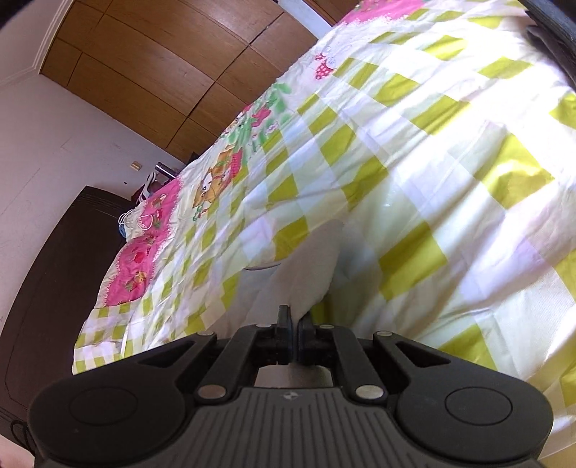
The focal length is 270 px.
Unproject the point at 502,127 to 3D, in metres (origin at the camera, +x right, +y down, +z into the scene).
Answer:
(0.182, -0.105, 0.159)

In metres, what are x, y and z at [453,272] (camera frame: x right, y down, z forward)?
(0.108, 0.015, 0.155)

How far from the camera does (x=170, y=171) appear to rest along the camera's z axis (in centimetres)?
176.5

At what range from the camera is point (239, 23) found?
1.536 m

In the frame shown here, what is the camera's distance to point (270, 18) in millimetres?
1539

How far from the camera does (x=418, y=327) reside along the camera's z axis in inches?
6.28

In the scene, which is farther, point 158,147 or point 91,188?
point 158,147

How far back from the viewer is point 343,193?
0.291m

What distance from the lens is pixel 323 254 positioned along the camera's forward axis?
0.172m

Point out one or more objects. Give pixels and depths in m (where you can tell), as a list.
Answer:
- dark headboard (43, 288)
- pants (306, 273): 0.162 m

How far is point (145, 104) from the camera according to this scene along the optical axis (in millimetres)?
1918

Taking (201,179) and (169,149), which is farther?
(169,149)

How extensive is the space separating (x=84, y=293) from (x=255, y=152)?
1099 mm

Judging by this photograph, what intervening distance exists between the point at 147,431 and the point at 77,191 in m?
1.946

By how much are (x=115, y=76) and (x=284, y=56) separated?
152.5cm

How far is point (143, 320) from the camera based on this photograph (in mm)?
687

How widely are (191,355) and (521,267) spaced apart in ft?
0.556

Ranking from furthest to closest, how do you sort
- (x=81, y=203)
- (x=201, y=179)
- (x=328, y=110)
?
1. (x=81, y=203)
2. (x=201, y=179)
3. (x=328, y=110)
